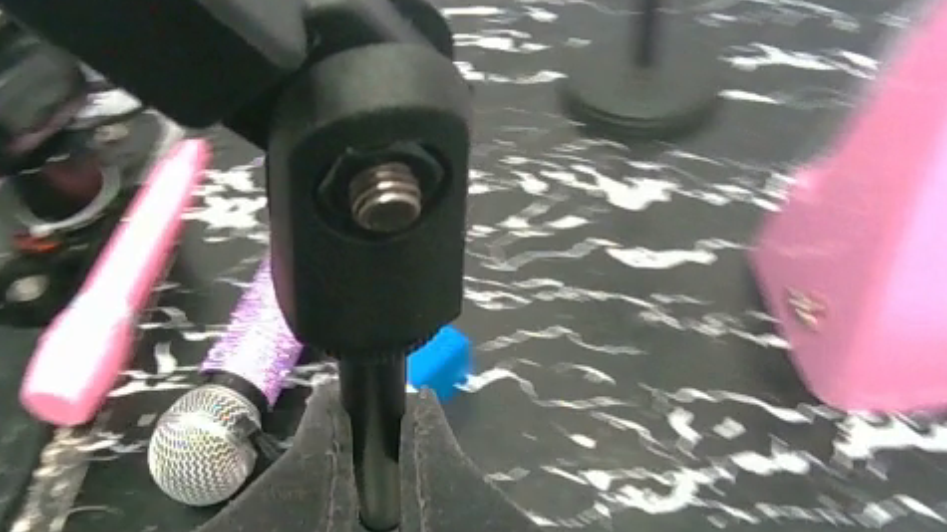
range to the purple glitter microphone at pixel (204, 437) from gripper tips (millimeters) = 226
